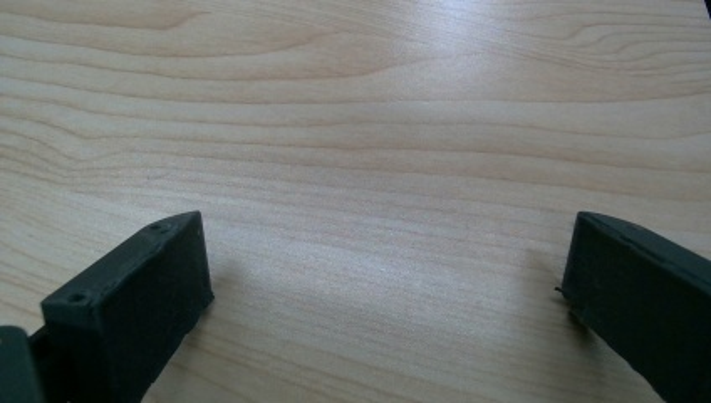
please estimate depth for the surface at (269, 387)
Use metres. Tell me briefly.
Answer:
The depth of the surface at (269, 387) is 0.087 metres.
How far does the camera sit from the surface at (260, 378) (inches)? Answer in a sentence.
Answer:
The estimated depth of the surface at (260, 378) from the camera is 3.5 inches.
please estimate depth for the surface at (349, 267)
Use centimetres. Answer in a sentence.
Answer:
The surface at (349, 267) lies at roughly 10.0 centimetres from the camera.
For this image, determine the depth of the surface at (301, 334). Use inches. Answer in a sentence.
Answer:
The distance between the lens and the surface at (301, 334) is 3.6 inches.
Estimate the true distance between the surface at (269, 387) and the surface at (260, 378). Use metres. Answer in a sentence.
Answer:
The actual distance between the surface at (269, 387) and the surface at (260, 378) is close to 0.003 metres.
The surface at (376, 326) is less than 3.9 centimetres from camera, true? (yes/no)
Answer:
no
